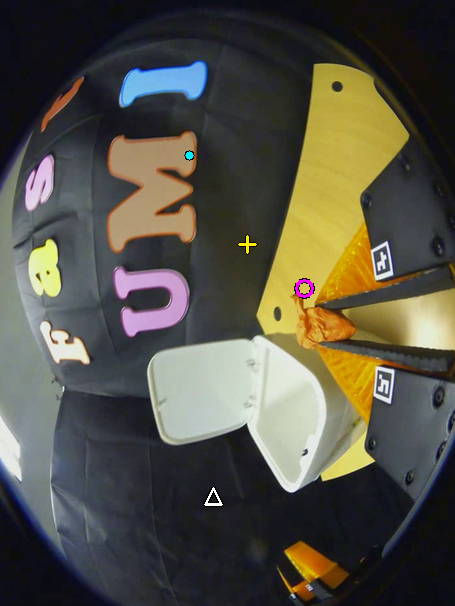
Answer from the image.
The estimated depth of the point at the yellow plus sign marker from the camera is 71.1 centimeters.
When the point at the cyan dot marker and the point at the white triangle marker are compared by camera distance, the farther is the point at the white triangle marker.
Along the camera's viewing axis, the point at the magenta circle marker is 55.6 centimeters out.
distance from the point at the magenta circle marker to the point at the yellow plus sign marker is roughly 27.5 centimeters
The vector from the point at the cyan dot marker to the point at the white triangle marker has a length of 160.0 centimeters.
